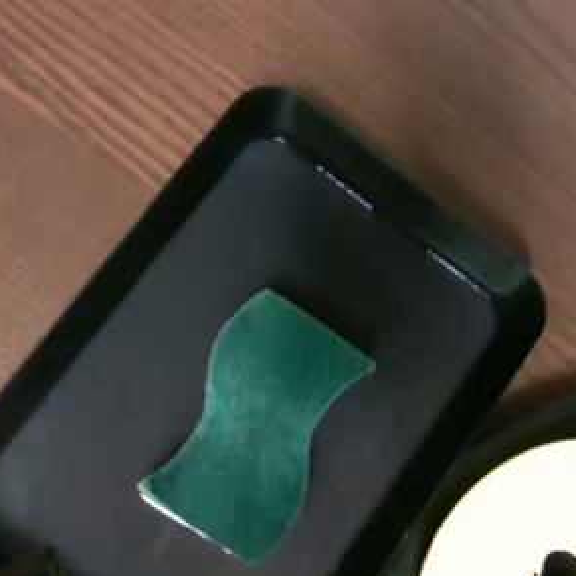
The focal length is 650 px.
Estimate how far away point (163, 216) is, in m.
0.320
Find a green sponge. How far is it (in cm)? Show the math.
Location: (228, 487)
Opposite edges: (200, 533), (313, 319)
Apparent span = √((313 - 200)² + (533 - 319)²) = 242 px
Actual span ≈ 11.2 cm
Depth = focal length · actual span / apparent span = 650 · 11.2 / 242 = 30.1 cm
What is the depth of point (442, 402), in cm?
34.6
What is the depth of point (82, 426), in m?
0.321
